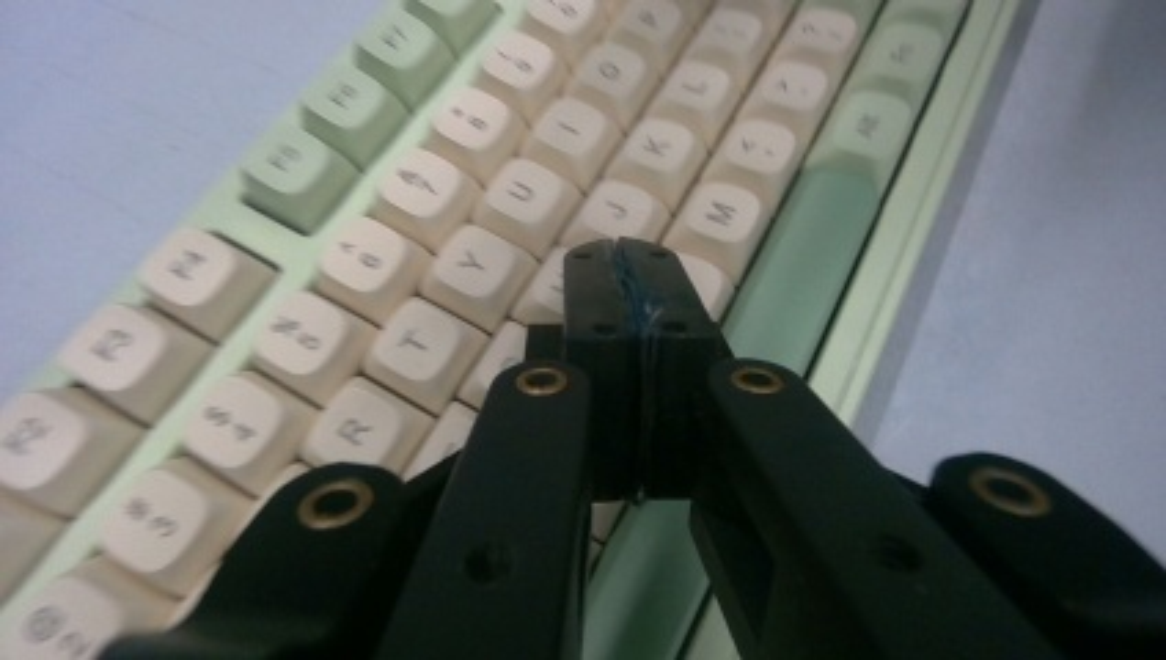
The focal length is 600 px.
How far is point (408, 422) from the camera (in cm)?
10.6
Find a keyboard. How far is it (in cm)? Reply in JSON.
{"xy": [743, 130], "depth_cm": 12.8}
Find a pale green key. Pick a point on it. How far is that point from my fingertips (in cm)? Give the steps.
Where the fingertips would meet: at (609, 304), depth ≈ 10.8 cm
Pale green key: at (353, 114), depth ≈ 12.7 cm
Forward = object depth - fingertip depth = 12.7 - 10.8 = 1.9 cm
Right of the fingertips ≈ -5.4 cm
Down from the fingertips ≈ -4.2 cm
Straight-line distance = √(forward² + right² + down²) = √(1.9² + (-5.4)² + (-4.2)²) = 7.1 cm
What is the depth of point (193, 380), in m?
0.112
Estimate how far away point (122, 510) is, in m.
0.097
